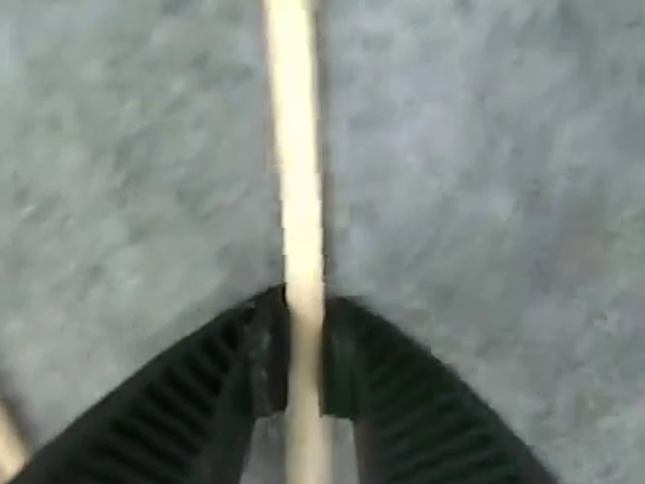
Q: Checking: how far is pixel 112,97 from my camera right now?
A: 9.3 centimeters
Q: I need to know if pixel 82,177 is closer than 20 centimeters to the camera.
A: yes
Q: Please compute the straight-line distance between the single chopstick at pixel 275,48 and pixel 328,175.
A: 1.9 centimeters
Q: Find the distance between pixel 328,175 and the camera.
A: 10.4 centimeters
Q: Could you estimate how far the single chopstick at pixel 275,48 is from the camera?
A: 9.6 centimeters
Q: Which is closer: pixel 160,450, pixel 642,430?
A: pixel 160,450
